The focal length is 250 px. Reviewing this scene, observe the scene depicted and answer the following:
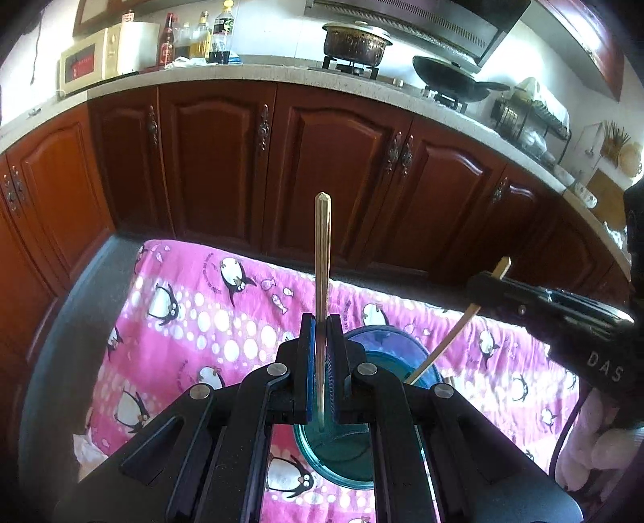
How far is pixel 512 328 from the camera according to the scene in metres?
0.313

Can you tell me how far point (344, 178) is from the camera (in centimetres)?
76.1

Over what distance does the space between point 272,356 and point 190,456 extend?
247 millimetres

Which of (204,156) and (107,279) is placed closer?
(204,156)

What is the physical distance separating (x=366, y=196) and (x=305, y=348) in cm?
77.4

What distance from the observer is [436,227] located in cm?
86.6

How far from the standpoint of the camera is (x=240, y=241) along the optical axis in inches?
38.36

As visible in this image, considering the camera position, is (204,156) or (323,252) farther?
(204,156)

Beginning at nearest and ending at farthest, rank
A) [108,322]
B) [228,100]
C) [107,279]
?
1. [228,100]
2. [108,322]
3. [107,279]

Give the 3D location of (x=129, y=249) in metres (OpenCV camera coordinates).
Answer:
(-0.922, -0.069, 0.956)

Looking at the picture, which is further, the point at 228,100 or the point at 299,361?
the point at 228,100

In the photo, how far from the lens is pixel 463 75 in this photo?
557 millimetres

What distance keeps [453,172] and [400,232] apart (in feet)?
1.005

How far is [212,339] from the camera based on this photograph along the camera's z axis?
26.7 cm

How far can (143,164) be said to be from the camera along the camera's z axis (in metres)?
0.706

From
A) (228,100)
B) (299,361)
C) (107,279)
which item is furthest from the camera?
(107,279)

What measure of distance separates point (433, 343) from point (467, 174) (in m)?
0.671

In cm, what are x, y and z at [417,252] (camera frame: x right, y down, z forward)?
(40.7, -4.3, 96.5)

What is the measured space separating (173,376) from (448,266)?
3.568ft

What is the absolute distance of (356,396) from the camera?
0.072 meters

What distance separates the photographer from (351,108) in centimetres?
59.8

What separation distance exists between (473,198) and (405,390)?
0.917 m

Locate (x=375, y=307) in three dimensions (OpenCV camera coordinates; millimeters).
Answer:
(72, 56, 307)
